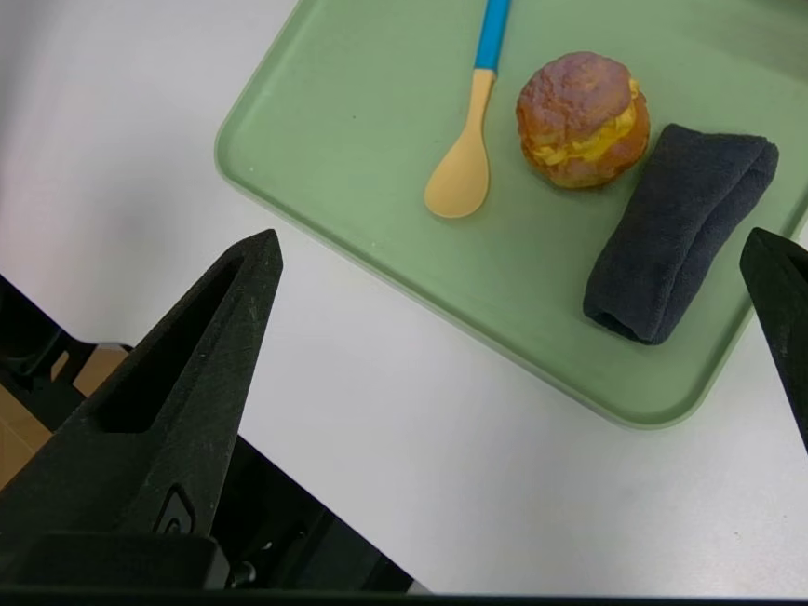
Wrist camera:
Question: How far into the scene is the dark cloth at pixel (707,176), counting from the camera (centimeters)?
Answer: 31.1cm

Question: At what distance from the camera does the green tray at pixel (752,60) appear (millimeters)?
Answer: 364mm

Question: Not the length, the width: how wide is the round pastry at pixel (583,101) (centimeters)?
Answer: 7.3cm

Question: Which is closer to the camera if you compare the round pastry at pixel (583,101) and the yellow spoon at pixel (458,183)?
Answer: The round pastry

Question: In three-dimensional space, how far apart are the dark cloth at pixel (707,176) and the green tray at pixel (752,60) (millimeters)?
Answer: 108mm

